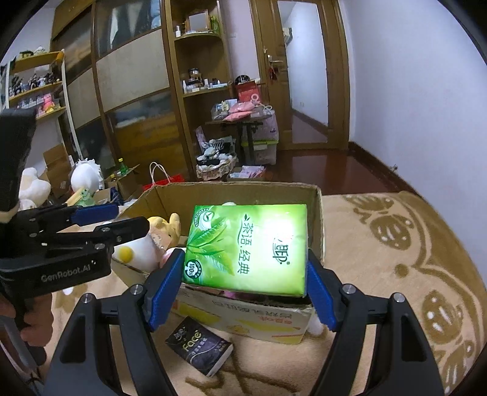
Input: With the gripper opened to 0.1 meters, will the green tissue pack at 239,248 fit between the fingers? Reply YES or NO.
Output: YES
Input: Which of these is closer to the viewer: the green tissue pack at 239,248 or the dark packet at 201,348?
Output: The green tissue pack
